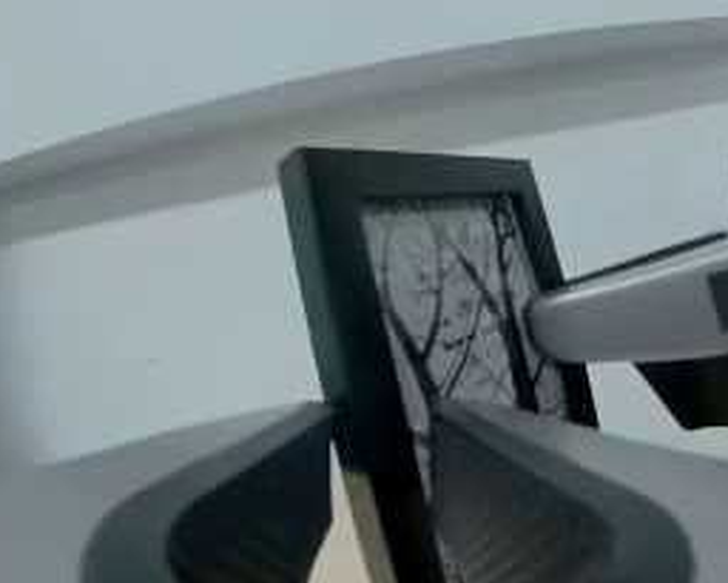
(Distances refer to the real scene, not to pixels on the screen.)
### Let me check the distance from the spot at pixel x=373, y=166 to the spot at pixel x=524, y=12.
31.6 in

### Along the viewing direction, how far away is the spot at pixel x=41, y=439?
39.7 in

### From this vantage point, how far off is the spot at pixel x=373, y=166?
4.8 in

